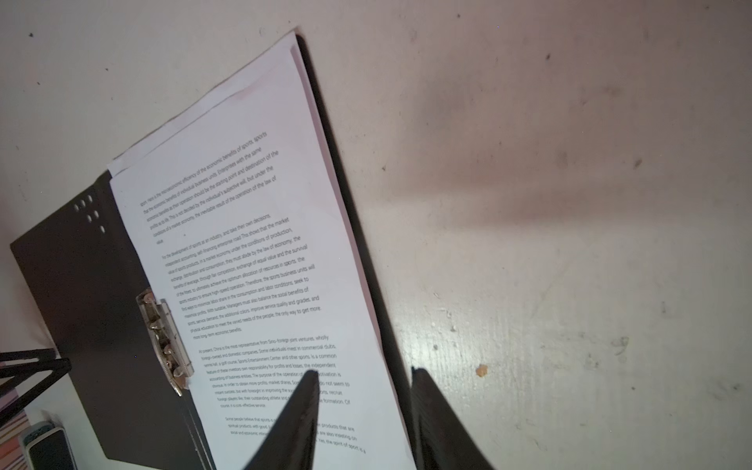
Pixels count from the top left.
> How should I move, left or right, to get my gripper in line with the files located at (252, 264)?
Going by the photo, left.
